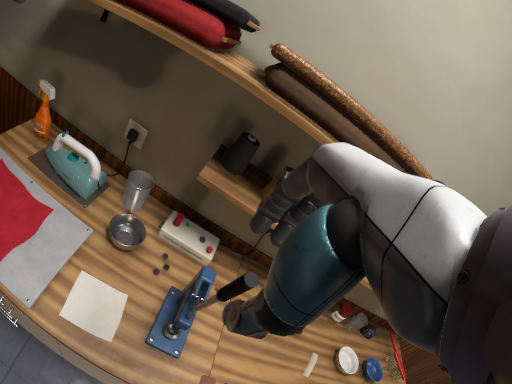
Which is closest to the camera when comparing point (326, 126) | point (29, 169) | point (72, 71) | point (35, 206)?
point (326, 126)

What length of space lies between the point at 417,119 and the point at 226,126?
586mm

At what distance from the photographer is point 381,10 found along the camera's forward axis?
515 millimetres

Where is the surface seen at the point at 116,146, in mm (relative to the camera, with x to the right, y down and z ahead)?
(-521, -170, 856)

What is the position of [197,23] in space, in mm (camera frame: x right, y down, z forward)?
(-112, -322, 411)

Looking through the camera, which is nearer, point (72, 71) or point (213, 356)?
point (213, 356)

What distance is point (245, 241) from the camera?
98.5cm

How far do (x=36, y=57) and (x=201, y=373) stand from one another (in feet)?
4.306

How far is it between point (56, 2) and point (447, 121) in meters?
1.442

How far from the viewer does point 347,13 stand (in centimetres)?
54.0

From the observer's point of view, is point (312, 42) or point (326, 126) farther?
point (312, 42)

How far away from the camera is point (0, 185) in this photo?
0.514 meters

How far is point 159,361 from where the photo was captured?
52.9cm

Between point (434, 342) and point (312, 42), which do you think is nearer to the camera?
point (434, 342)

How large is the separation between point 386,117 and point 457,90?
10.43 inches

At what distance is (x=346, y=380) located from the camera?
0.785 meters

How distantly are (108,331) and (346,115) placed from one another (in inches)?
29.37

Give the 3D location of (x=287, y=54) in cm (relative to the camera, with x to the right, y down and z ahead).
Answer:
(5.8, -25.2, 42.4)

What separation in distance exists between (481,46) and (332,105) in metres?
0.603

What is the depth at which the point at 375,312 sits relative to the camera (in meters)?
1.121

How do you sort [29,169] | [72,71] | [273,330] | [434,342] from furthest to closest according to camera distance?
1. [72,71]
2. [29,169]
3. [273,330]
4. [434,342]

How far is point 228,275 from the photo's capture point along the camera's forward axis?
88.1cm

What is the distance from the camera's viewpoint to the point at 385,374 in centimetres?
90.6
